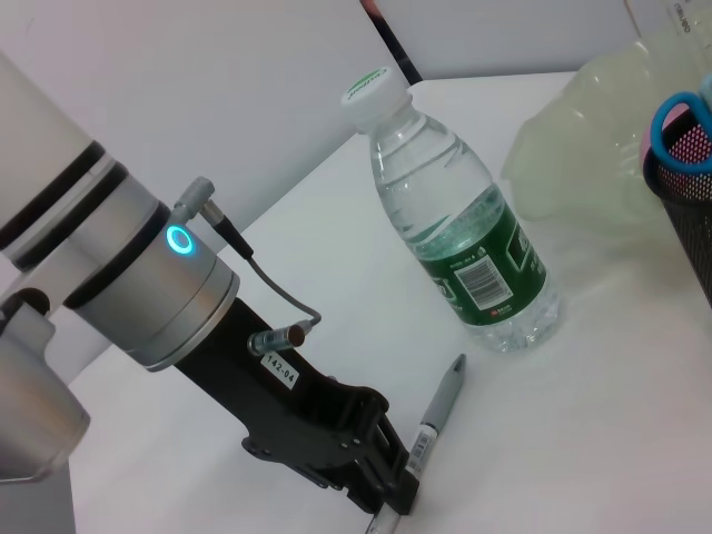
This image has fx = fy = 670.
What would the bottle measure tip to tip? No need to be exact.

A ruler laid along the bottle would read about 180 mm.

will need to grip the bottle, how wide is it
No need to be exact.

Side to side, the width of the bottle is about 57 mm.

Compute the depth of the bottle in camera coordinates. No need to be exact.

From the viewpoint of this photo, the bottle is 350 mm away.

